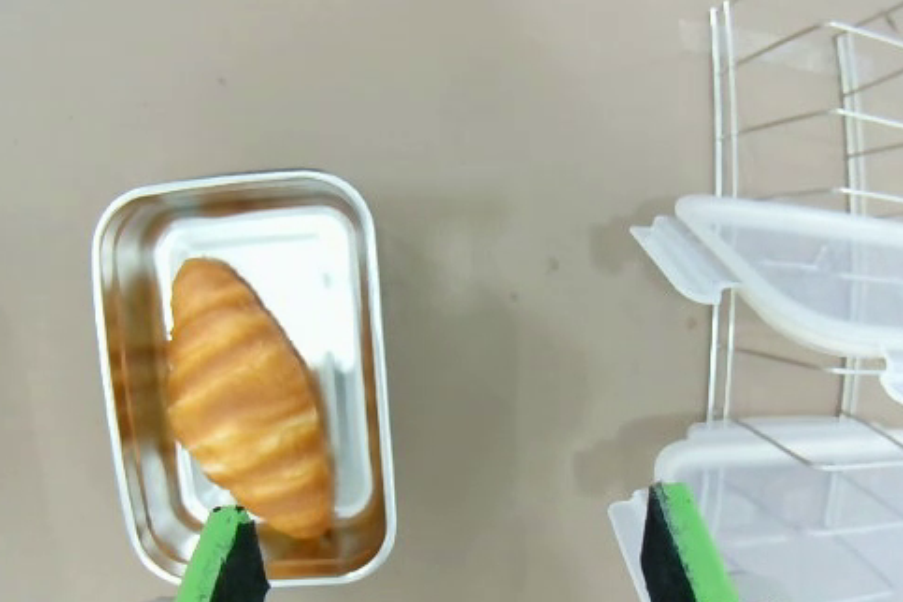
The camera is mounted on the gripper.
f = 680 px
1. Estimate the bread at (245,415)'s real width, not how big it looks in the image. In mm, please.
70 millimetres
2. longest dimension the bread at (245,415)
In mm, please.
131 millimetres
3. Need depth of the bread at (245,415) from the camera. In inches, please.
11.6 inches
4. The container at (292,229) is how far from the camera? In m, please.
0.326 metres
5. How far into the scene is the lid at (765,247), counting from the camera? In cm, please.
26.6 centimetres
